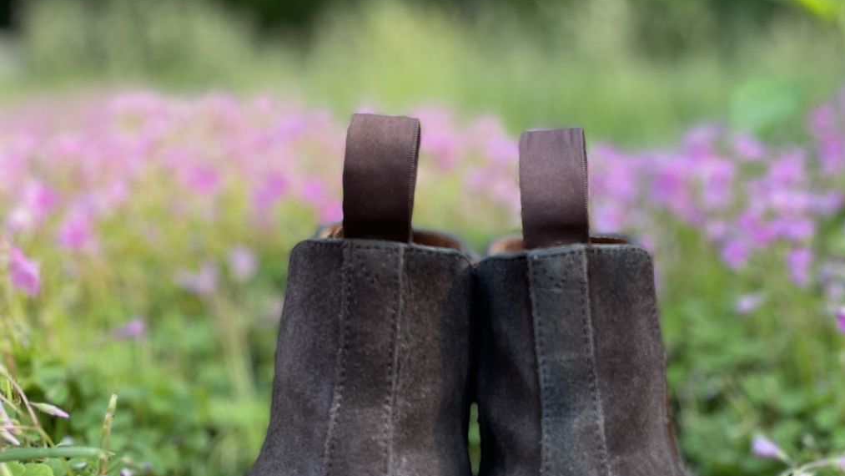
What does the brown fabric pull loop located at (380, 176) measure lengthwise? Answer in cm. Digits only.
3.9

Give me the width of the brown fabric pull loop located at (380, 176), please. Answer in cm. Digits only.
2.3

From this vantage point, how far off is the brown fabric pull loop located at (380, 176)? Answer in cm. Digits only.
39.8

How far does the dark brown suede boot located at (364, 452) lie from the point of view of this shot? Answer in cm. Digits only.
41.1

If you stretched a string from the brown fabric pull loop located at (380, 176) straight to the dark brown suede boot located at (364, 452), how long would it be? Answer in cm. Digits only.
9.1

